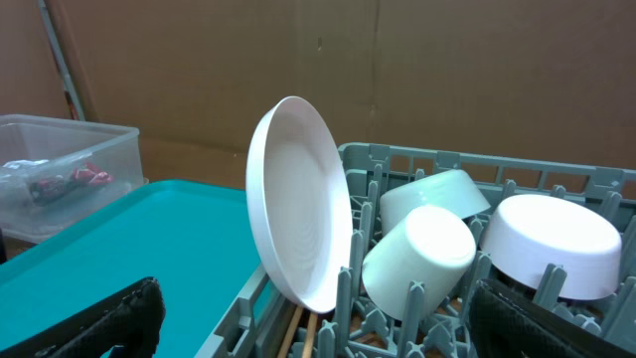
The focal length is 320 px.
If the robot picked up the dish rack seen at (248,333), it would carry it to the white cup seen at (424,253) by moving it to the right in the frame.
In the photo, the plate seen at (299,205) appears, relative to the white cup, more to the left.
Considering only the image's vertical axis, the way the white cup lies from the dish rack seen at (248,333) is up.
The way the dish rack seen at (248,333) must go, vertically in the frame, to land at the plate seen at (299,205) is up.
